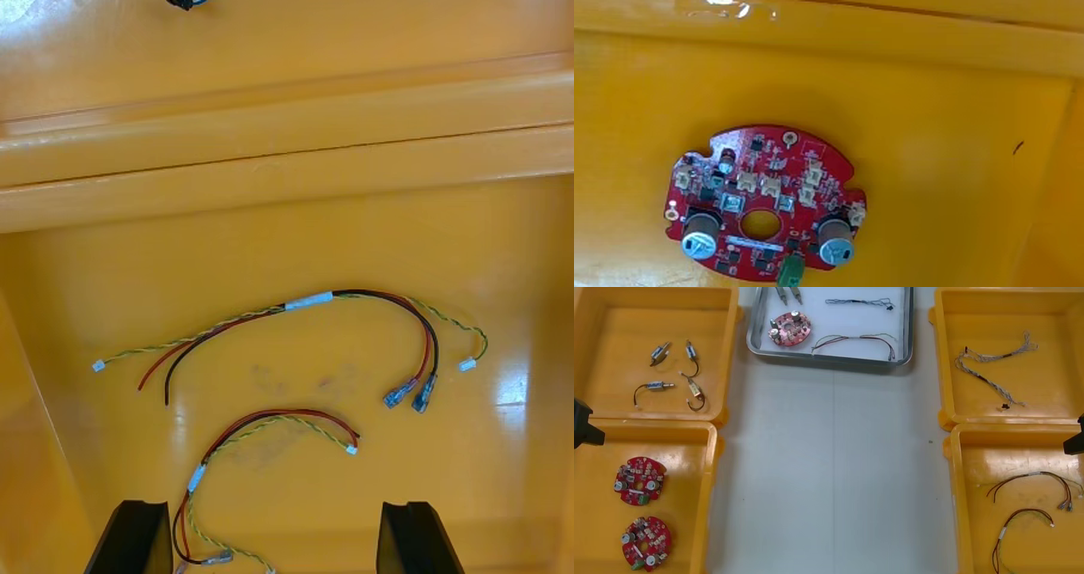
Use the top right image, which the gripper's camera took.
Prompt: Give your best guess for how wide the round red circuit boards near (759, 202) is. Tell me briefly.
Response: 9.1 cm

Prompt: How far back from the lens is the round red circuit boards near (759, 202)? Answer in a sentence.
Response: The camera is 24.7 cm from the round red circuit boards near (759, 202).

